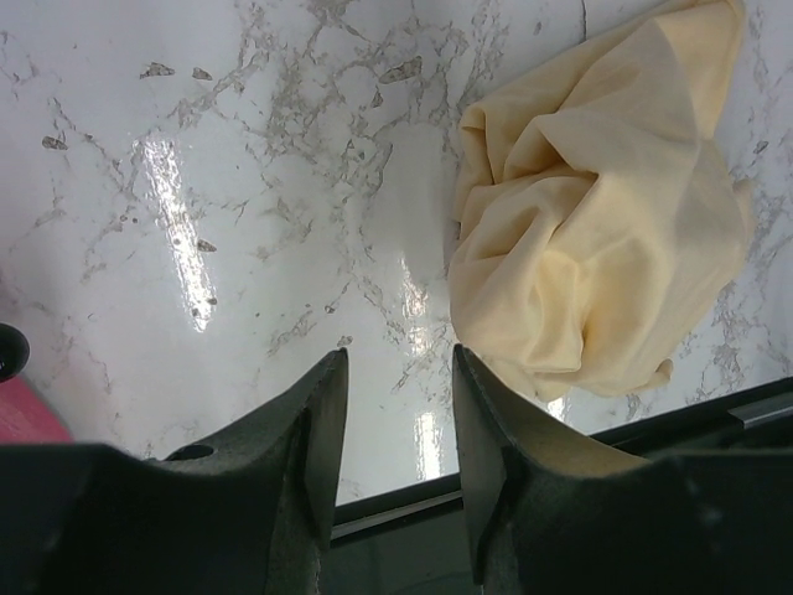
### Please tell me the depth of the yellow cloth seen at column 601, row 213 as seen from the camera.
Roughly 18.0 cm.

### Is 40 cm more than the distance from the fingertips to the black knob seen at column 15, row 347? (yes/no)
Yes.

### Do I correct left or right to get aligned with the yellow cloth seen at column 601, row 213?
Right, judging by the image.

